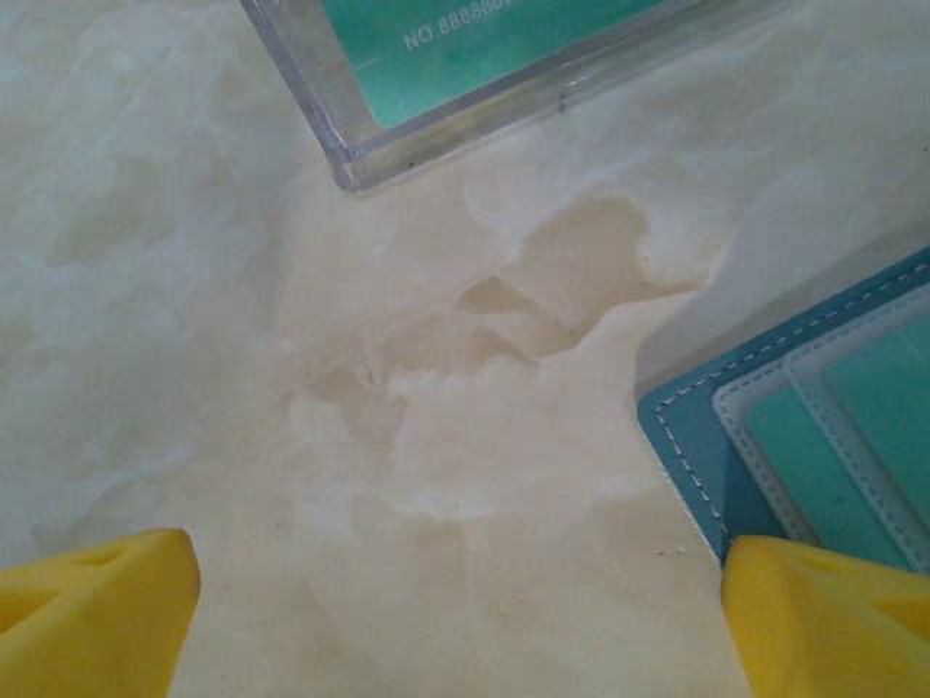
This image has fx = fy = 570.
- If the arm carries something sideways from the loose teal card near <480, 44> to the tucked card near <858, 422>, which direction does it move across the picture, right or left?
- right
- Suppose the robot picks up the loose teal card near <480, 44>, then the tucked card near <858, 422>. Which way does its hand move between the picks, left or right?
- right
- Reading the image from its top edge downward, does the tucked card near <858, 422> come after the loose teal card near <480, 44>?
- yes
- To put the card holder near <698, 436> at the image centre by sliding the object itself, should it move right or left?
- left
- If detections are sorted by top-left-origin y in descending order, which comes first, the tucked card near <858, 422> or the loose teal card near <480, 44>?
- the tucked card
